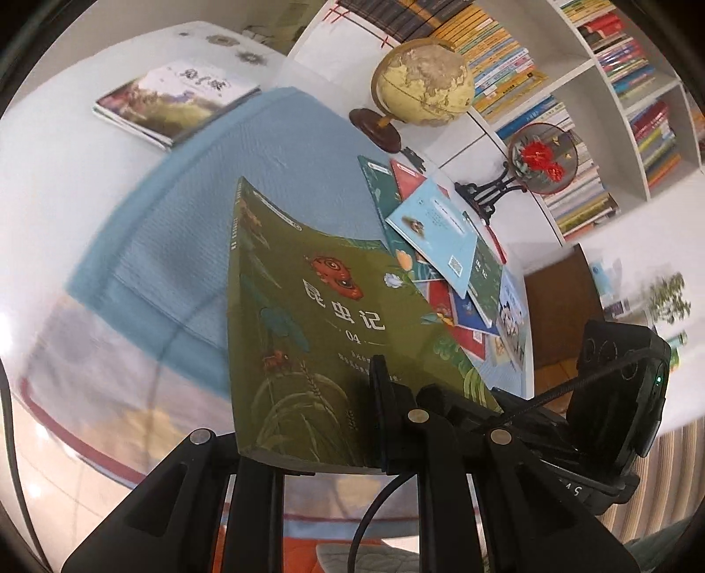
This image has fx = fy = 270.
Input: What's the camera depth reading for the point at (386,503)? Tell me briefly.
Output: Approximately 8.8 inches.
Input: Tell me how far into the scene the point at (495,157) sits, measured from the camera. Answer in a sentence.
Output: I'd estimate 22.3 inches.
Input: Camera-to-point at (460,120) range? Tell me briefly.
Output: Approximately 20.4 inches.
Input: How much distance separates the camera from the point at (575,263)? Answer in a sentence.
Output: The camera is 26.1 inches from the point at (575,263).
Input: Which one's further back, the point at (460,324) or the point at (198,157)? Answer in a sentence.
Output: The more distant is the point at (460,324).
Input: what depth is the point at (221,464) at
Tell me briefly.
Output: 2.4 inches from the camera.
Input: Tell me the distance between the point at (198,157) and the point at (386,503). Tell me briefly.
Output: 16.8 inches or so.
Input: Please determine how far apart the point at (460,324) and the point at (495,157) are. Tell me briefly.
Output: ~19.2 inches
